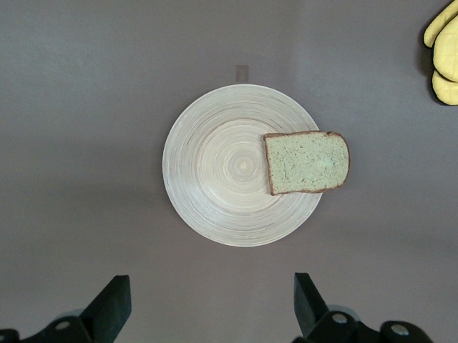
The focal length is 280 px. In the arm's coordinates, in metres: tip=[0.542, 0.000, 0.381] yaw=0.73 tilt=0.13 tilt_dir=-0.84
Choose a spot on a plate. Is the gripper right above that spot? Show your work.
Plate: at (213, 158)
Spot straight below the gripper: (225, 164)
Offset right in the image ~ -0.022 m
Offset up in the image ~ 0.012 m
Image right, in the arm's axes = (cos(yaw), sin(yaw)) = (cos(0.73), sin(0.73)) = (0.745, 0.667)
Image up, in the arm's axes = (-sin(yaw), cos(yaw)) = (-0.667, 0.745)
Move = offset right * image right + offset up * image up = -0.022 * (0.745, 0.667) + 0.012 * (-0.667, 0.745) = (-0.024, -0.006) m
Goal = tip + move = (0.542, 0.000) + (-0.024, -0.006) = (0.518, -0.006) m
Distance to move = sqrt((-0.024)**2 + (-0.006)**2) = 0.025 m
Lined up (within 0.02 m)? 0.025 >= 0.02, so no
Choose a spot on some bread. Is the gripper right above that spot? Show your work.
Bread: at (309, 162)
Spot straight below the gripper: (225, 164)
Offset right in the image ~ 0.148 m
Offset up in the image ~ 0.009 m
Image right, in the arm's axes = (cos(yaw), sin(yaw)) = (cos(0.73), sin(0.73)) = (0.745, 0.667)
Image up, in the arm's axes = (-sin(yaw), cos(yaw)) = (-0.667, 0.745)
Move = offset right * image right + offset up * image up = 0.148 * (0.745, 0.667) + 0.009 * (-0.667, 0.745) = (0.104, 0.105) m
Goal = tip + move = (0.542, 0.000) + (0.104, 0.105) = (0.646, 0.105) m
Distance to move = sqrt(0.104**2 + 0.105**2) = 0.148 m
Lined up (within 0.02 m)? 0.148 >= 0.02, so no
